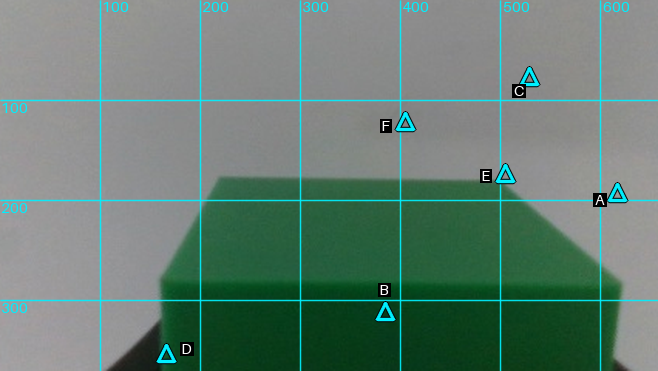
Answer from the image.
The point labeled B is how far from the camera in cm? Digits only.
7.6
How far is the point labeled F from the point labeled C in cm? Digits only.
3.3
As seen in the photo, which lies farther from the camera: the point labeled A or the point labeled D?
point labeled A
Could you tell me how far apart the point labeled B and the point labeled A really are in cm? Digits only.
12.8
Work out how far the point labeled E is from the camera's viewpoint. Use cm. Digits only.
18.1
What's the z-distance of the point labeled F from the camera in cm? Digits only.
17.8
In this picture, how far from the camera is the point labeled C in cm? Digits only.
17.8
